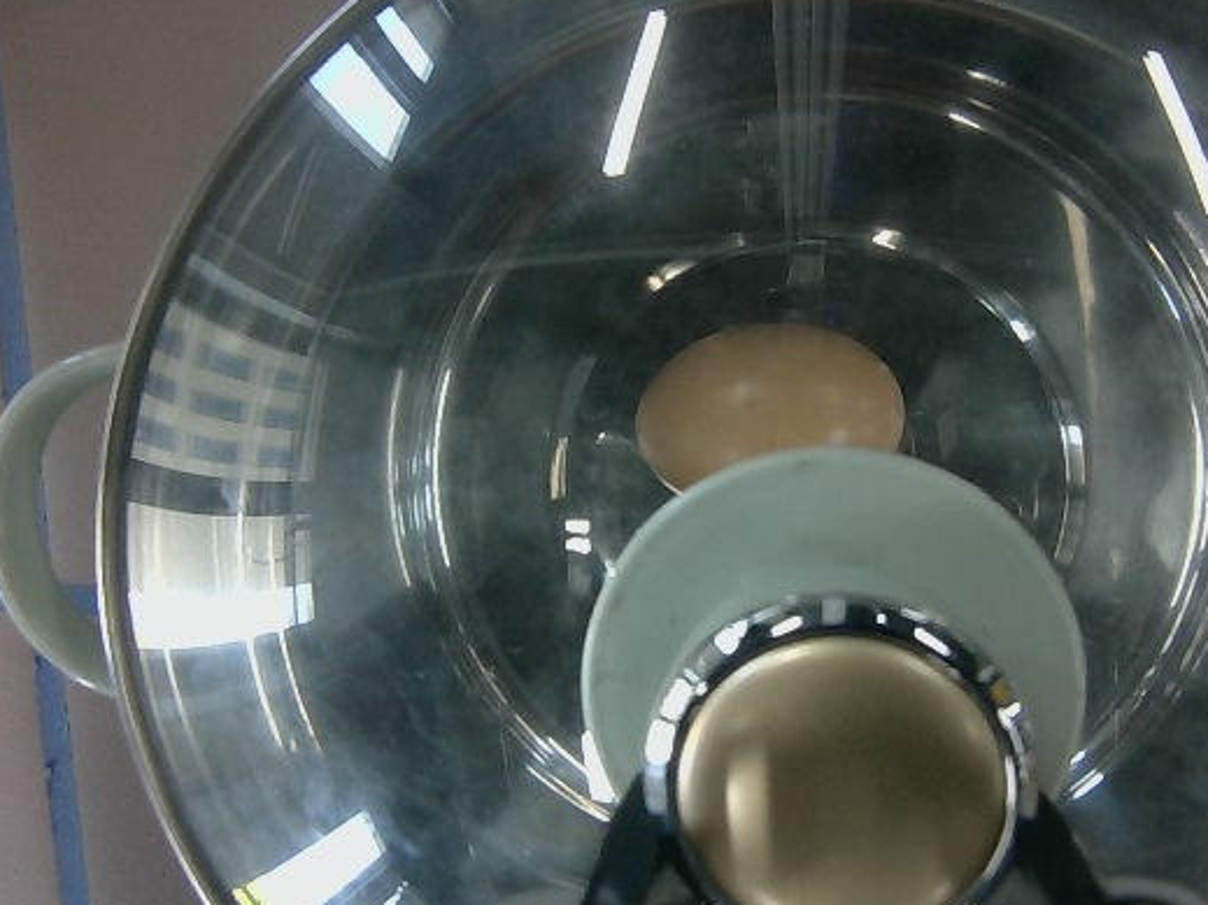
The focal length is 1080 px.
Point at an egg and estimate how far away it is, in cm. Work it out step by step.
Pixel: (748, 392)
Edges: (636, 421), (890, 374)
Span in the image = sqrt((890 - 636)^2 + (421 - 374)^2) = 258 px
True span: about 6.4 cm
Depth = focal length * true span / span in the image = 1080 * 6.4 / 258 = 26.8 cm
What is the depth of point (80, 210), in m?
0.312
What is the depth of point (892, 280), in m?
0.263
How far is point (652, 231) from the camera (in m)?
0.254
